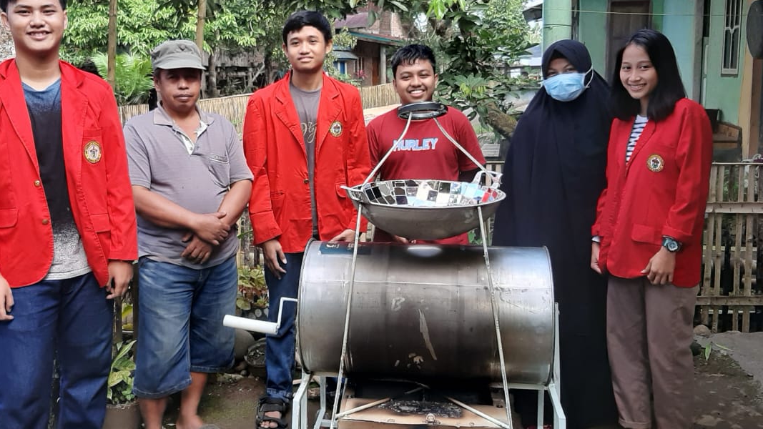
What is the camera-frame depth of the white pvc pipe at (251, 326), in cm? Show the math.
Edges: (223, 320), (278, 329)
Real span across the line of sight ~ 23.9 cm
Apparent span = sqrt((278 - 223)**2 + (329 - 320)**2) = 56 px
Focal length ~ 680 px
Distance = focal length * real span / apparent span = 680 * 23.9 / 56 = 290.2 cm
